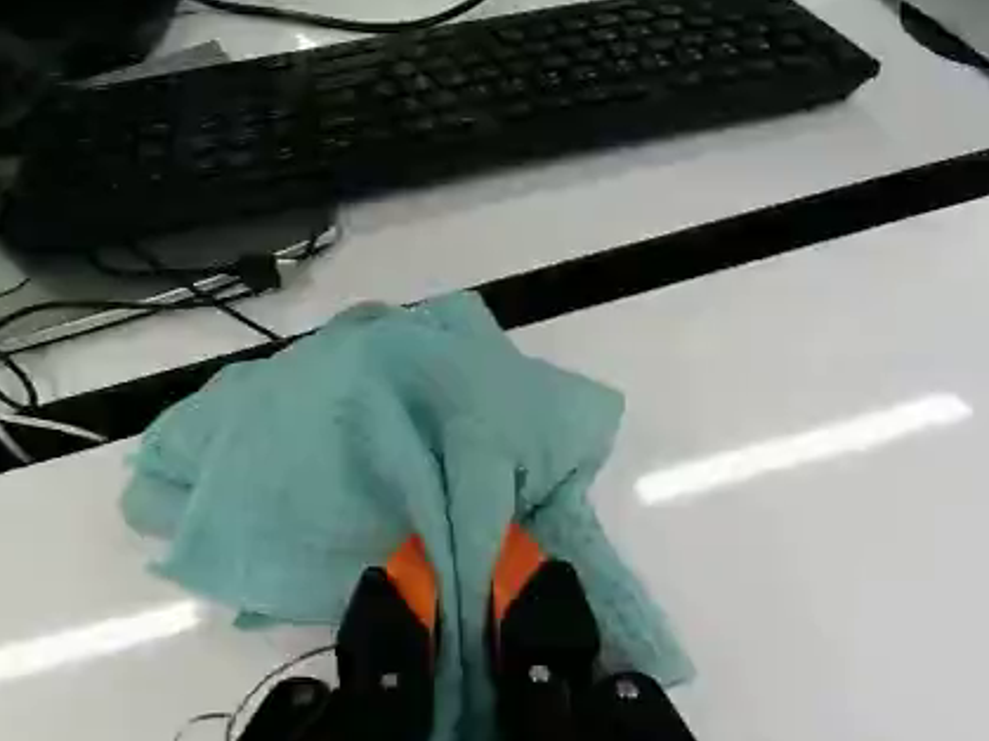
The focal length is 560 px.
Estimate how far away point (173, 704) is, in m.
0.196
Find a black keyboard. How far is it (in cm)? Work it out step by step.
Pixel: (142, 159)
Opposite edges: (18, 179), (844, 40)
Apparent size = √((844 - 18)² + (179 - 40)²) = 838 px
Physical size ≈ 43.0 cm
Distance from the camera = focal length × physical size / apparent size = 560 × 43.0 / 838 = 28.7 cm
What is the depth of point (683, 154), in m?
0.299
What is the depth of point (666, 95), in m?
0.281
